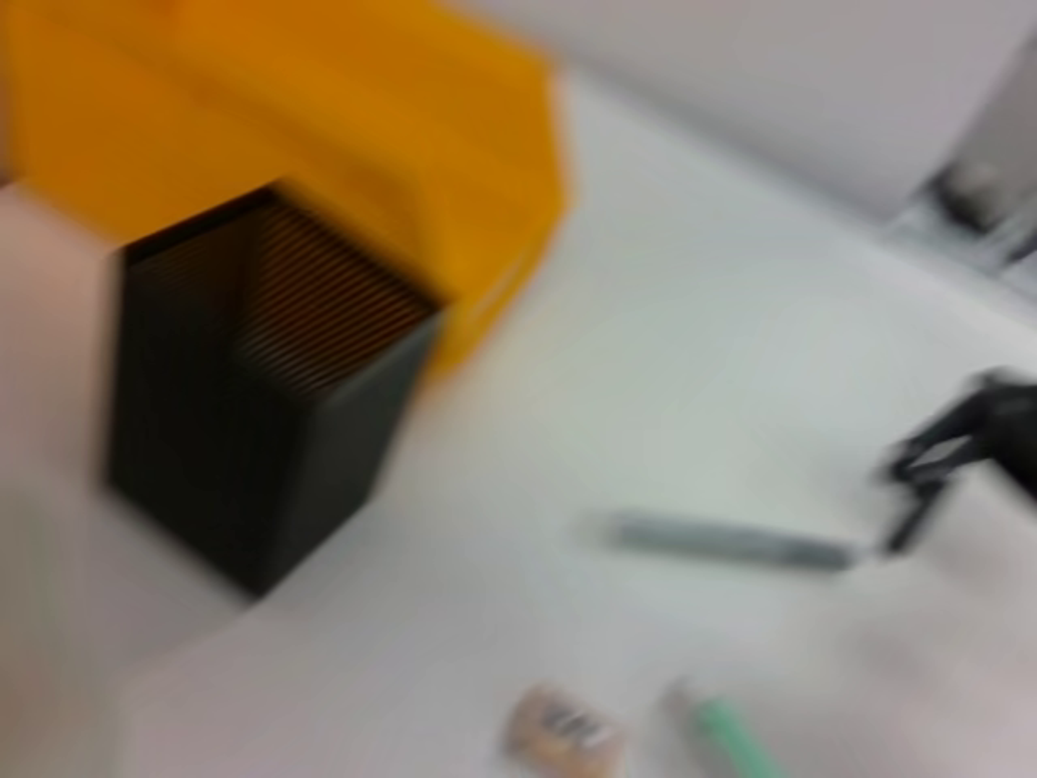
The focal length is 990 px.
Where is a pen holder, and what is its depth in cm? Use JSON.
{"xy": [261, 389], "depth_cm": 26.9}
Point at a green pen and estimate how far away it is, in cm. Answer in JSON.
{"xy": [721, 739], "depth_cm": 36.4}
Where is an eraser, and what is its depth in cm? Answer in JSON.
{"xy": [564, 731], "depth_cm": 33.0}
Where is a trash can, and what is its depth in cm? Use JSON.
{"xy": [268, 422], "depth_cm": 27.5}
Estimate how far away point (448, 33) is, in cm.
44.4
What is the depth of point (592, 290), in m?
0.541
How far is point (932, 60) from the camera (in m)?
0.677
